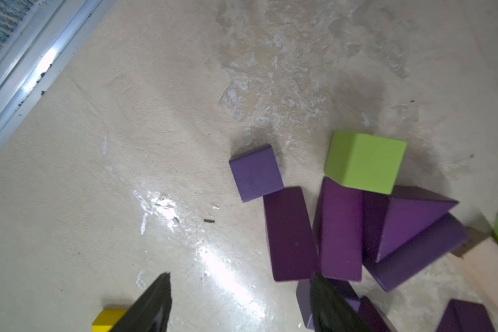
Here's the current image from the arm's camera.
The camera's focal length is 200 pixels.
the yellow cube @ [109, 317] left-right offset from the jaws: Left 112 millimetres.
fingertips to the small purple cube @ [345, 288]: Right 73 millimetres; down 43 millimetres; forward 25 millimetres.
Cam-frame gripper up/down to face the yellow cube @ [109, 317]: Down.
